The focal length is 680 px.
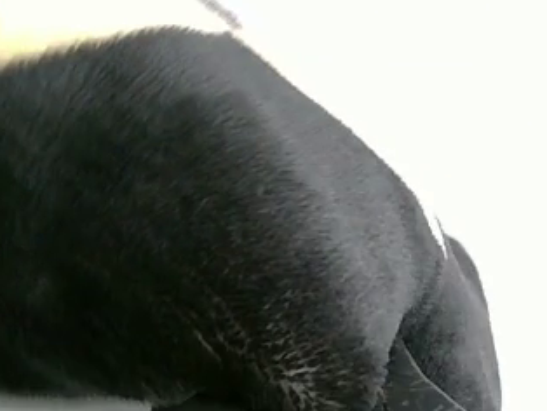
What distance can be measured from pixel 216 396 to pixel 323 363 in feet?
0.053

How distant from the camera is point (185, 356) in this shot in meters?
0.102

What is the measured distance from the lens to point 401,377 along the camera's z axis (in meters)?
0.102

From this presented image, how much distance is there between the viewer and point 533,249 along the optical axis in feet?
1.628

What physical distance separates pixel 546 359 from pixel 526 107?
20.0cm

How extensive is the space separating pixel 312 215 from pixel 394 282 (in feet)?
0.063

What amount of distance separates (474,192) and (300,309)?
0.405m

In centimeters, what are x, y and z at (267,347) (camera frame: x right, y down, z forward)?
(-0.1, 2.0, 9.7)

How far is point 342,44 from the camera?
1.448ft

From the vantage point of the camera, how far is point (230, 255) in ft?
0.330

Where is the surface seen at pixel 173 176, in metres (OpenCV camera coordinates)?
(-0.015, -0.004, 0.109)

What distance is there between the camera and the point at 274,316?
9.7 centimetres

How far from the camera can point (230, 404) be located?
0.311ft

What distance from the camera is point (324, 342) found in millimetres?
96

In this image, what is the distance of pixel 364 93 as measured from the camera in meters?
0.442

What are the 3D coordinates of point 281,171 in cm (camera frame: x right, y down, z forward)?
(0.1, -0.5, 10.6)
